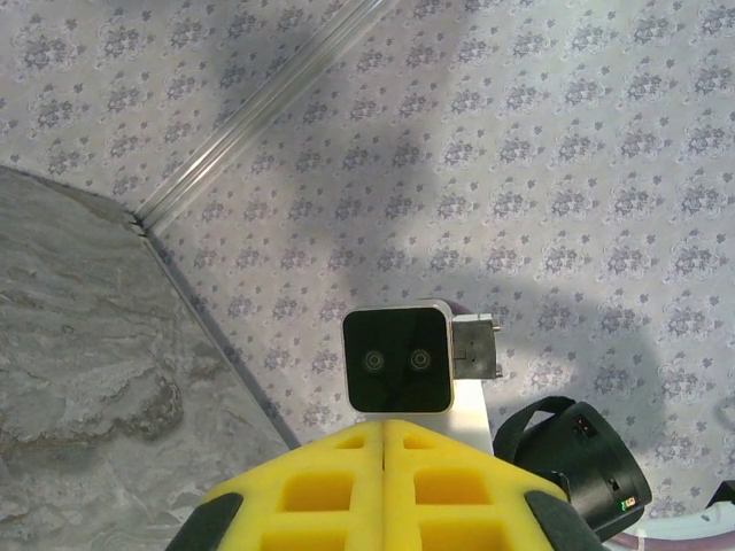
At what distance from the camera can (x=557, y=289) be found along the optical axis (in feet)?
1.91

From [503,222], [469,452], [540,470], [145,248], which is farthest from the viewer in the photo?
[145,248]

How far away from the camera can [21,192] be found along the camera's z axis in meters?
0.57

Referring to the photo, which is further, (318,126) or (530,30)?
(318,126)

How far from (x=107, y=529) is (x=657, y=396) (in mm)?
583

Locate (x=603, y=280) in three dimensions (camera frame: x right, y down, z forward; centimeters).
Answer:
(30.1, 0.6, 56.5)

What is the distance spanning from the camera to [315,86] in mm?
758

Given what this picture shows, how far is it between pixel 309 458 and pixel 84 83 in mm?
687

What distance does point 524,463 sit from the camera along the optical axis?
8.02 inches

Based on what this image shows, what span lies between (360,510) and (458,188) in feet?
2.03

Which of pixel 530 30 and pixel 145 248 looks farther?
pixel 145 248

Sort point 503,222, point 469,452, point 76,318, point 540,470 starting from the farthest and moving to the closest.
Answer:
point 503,222 > point 76,318 > point 540,470 > point 469,452

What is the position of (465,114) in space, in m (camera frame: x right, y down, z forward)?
(0.146, -0.233, 0.649)

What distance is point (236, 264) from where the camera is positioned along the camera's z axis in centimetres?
76.5

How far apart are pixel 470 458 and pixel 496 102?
0.65m

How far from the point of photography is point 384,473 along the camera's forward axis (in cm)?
6.7

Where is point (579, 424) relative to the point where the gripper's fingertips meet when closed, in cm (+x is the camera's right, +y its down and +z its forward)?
(9.9, 3.5, 11.7)

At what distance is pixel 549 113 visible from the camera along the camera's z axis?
61.0 centimetres

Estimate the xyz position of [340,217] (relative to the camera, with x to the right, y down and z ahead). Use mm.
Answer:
(-39, -93, 721)

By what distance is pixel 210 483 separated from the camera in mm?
490

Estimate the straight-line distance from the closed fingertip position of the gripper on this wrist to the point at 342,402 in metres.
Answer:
0.61

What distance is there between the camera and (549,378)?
1.881 feet

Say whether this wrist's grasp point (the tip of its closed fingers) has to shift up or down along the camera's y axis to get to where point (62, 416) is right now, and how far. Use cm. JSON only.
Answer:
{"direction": "down", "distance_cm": 9.2}

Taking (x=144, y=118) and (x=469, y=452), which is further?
(x=144, y=118)

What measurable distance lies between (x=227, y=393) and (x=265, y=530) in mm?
625

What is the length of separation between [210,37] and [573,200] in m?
0.56

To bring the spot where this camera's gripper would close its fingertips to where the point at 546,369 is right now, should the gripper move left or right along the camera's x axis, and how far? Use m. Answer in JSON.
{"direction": "right", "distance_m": 0.231}
